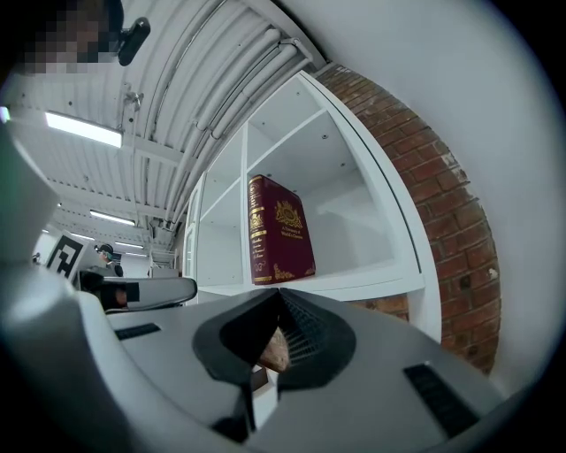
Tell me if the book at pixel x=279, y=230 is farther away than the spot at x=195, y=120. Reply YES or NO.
NO.

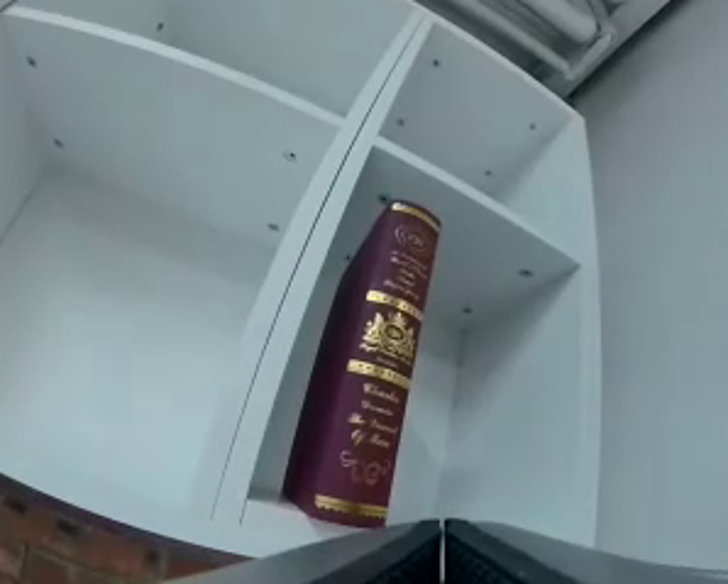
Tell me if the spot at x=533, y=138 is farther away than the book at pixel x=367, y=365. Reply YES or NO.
YES.

